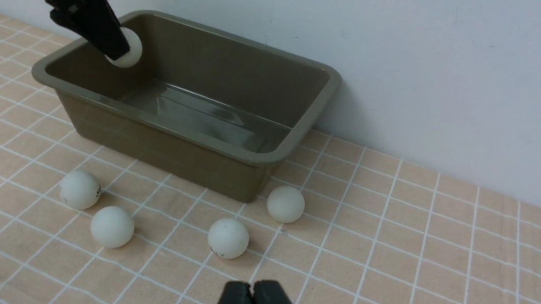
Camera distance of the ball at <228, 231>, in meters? about 0.438 meters
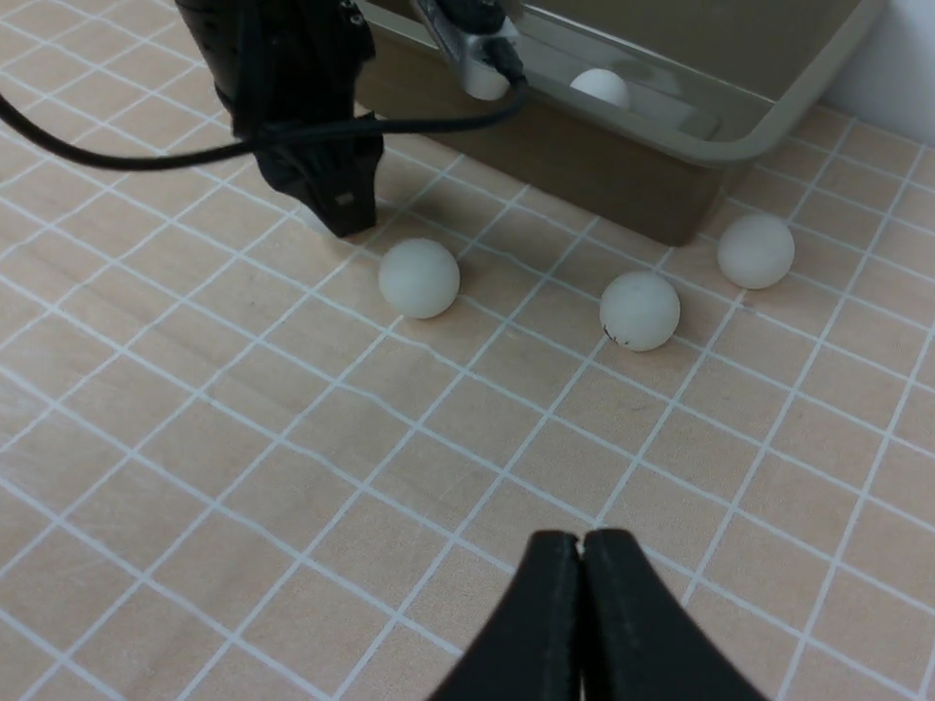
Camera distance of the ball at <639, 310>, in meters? about 0.421 meters
